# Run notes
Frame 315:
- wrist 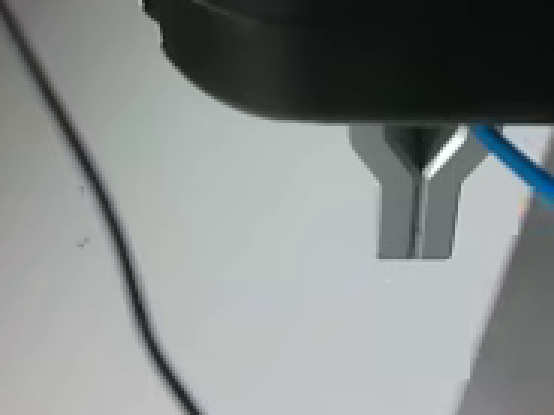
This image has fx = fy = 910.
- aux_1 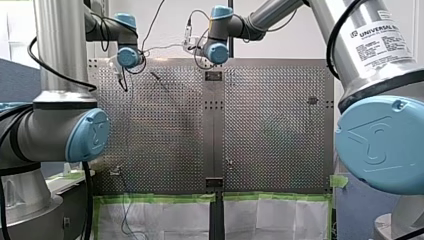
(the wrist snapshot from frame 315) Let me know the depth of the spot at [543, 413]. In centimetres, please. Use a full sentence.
The spot at [543, 413] sits 26.1 centimeters from the camera.
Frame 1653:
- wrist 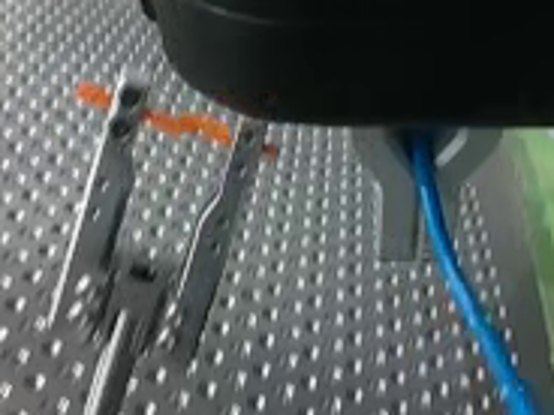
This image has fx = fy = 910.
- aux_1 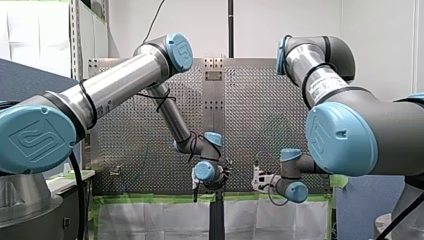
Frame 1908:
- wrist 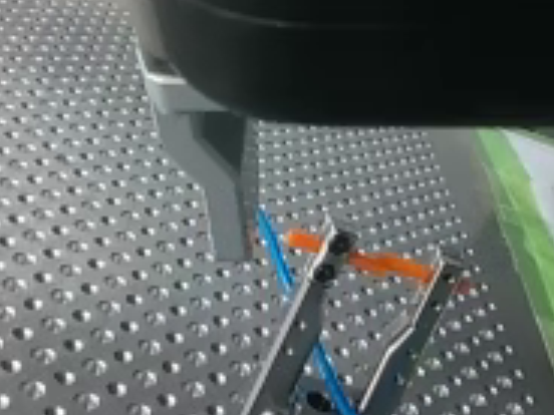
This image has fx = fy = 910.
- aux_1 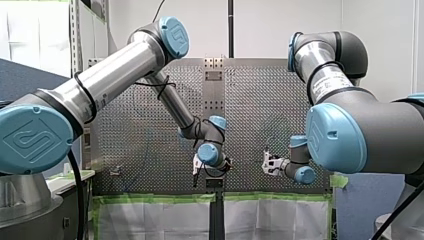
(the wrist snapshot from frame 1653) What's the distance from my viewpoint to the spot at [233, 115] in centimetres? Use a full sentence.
The z-distance from the camera to the spot at [233, 115] is 57.3 centimeters.
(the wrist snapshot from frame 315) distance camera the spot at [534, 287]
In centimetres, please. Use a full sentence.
The distance from the camera to the spot at [534, 287] is 28.8 centimeters.
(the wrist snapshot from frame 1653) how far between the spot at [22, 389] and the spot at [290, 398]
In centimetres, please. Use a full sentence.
Between the spot at [22, 389] and the spot at [290, 398], the distance is 10.1 centimeters.
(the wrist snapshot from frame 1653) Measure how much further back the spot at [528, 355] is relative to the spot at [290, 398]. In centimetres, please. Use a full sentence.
Subtracting the depth of the spot at [290, 398] from that of the spot at [528, 355] gives 7.8 centimeters.
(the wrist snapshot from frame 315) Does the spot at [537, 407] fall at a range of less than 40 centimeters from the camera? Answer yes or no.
Yes
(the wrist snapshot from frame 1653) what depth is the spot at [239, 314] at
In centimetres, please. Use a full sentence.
From the lens, the spot at [239, 314] is about 40.3 centimeters away.
